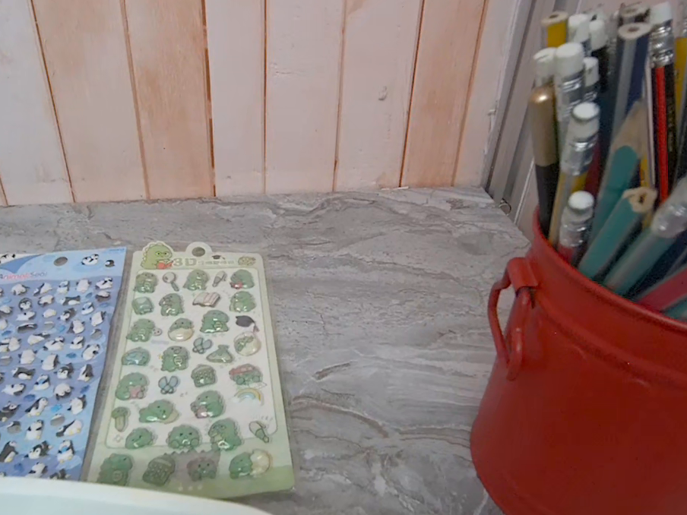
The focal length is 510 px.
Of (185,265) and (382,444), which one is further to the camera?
(185,265)

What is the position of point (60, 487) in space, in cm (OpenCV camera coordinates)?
(-9.3, 7.1, 15.3)

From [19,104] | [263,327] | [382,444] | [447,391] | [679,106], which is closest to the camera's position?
[679,106]

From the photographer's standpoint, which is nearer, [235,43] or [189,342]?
[189,342]

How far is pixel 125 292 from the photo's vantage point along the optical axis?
0.34 meters

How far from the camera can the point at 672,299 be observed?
0.16 m

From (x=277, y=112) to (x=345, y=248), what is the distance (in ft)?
0.48

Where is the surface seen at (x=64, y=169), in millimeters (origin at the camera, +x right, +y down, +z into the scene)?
(-265, -77, 454)

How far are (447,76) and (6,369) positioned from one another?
0.41 meters

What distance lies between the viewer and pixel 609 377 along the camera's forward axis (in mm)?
179

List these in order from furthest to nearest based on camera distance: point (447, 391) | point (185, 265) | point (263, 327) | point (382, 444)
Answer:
point (185, 265) > point (263, 327) > point (447, 391) > point (382, 444)

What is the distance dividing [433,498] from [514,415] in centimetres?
5.4

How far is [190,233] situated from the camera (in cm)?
40.9

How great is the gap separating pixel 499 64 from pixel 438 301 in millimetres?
237

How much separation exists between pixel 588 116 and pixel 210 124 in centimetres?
37.4

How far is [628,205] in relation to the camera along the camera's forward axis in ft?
0.49

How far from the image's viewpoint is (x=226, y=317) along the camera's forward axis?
0.33 meters

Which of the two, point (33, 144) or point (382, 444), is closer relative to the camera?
point (382, 444)

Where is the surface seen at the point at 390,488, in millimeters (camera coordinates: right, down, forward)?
(20, 101, 239)

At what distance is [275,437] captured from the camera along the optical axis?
0.25 m

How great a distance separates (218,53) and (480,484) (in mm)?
367

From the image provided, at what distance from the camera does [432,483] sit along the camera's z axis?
24.3 cm

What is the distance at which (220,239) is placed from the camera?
1.331 feet
